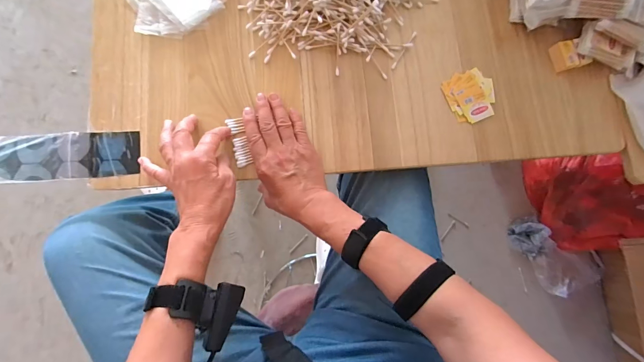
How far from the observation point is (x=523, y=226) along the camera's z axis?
94.6 cm

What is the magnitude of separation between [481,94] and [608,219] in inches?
27.47

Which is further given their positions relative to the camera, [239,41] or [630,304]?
[630,304]

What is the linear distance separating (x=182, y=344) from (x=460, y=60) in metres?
0.52

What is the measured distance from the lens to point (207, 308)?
0.34m

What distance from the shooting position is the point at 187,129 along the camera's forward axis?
1.331 ft

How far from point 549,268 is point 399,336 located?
810 mm

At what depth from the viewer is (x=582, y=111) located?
1.580 feet

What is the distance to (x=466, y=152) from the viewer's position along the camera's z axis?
1.522 ft

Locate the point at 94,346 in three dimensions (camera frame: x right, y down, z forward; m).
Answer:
(-0.275, 0.201, 0.385)

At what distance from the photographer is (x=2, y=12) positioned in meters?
0.96

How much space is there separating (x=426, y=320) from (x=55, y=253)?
1.464 ft

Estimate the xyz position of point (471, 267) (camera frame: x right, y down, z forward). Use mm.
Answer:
(459, 266, 975)

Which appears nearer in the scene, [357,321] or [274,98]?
[357,321]

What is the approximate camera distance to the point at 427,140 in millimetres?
464

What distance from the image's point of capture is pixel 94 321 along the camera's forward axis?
1.261ft

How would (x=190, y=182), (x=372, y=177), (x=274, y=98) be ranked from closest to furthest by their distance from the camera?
(x=190, y=182) → (x=274, y=98) → (x=372, y=177)

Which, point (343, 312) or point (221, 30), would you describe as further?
point (221, 30)

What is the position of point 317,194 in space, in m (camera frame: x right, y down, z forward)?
(-0.006, 0.018, 0.409)

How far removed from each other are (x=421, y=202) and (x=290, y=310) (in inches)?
10.20

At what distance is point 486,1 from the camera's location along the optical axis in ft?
1.66

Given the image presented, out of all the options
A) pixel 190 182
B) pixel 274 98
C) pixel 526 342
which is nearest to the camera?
pixel 526 342

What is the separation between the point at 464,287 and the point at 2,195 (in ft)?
3.86
